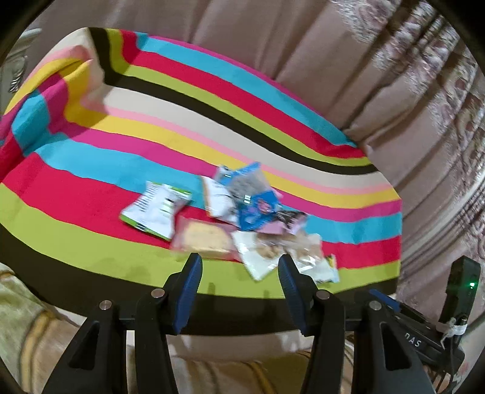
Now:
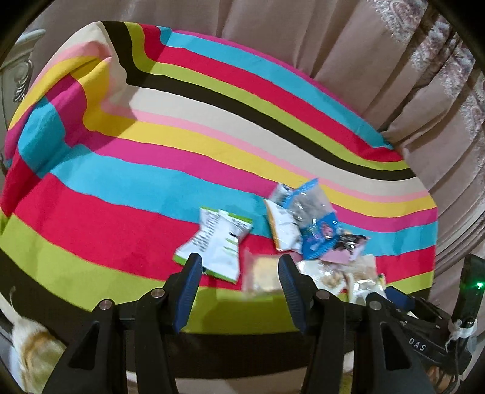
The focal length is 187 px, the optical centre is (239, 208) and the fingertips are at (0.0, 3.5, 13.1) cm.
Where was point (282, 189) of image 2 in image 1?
[222, 170]
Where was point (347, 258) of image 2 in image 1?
[283, 230]
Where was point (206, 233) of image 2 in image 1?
[148, 197]
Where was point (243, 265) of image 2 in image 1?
[178, 227]
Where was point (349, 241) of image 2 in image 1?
[286, 216]
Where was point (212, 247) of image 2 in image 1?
[151, 209]
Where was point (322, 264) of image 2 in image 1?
[259, 236]
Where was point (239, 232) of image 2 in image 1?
[175, 198]
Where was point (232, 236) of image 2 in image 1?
[168, 201]
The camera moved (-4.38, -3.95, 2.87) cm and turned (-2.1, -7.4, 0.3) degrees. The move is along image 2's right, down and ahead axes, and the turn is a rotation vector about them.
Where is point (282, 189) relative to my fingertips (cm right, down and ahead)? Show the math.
Match in image 1: (222, 170)
Lens distortion: small
Corrected for the turn = (222, 170) rotated by (2.1, 7.4, -0.3) degrees = (246, 163)
Shift in x = 246 − 282 = -36 px
Pixels from centre = 246 − 239 = 7 px
Depth = (focal length × move right − pixels from centre × move ahead) / shift = (187 × (-4.38) − 7 × 2.87) / (-36) = (-819.06 − 20.09) / (-36) = -839.15 / (-36) = 23.3 cm
Right of the camera = (x − centre x) × depth / focal length = (282 − 239) × 23.3 / 187 = 5.4 cm
Down from the camera = (y − centre y) × depth / focal length = (189 − 208) × 23.3 / 187 = -2.4 cm
From the fingertips = (right, down, depth) − fingertips = (5.4, -2.4, 23.3) − (0.0, 3.5, 13.1) = (5.4, -5.9, 10.2) cm
Would the fingertips close on that exact spot? no
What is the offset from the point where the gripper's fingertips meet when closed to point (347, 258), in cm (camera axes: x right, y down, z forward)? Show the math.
Match in image 1: (283, 230)
Lens distortion: too large to triangulate
Estimated depth ≈ 18.6 cm
Right of the camera ≈ 12.7 cm
Down from the camera ≈ 5.8 cm
From the fingertips = (right, down, depth) − fingertips = (12.7, 5.8, 18.6) − (0.0, 3.5, 13.1) = (12.7, 2.3, 5.5) cm
Would the fingertips close on that exact spot? no
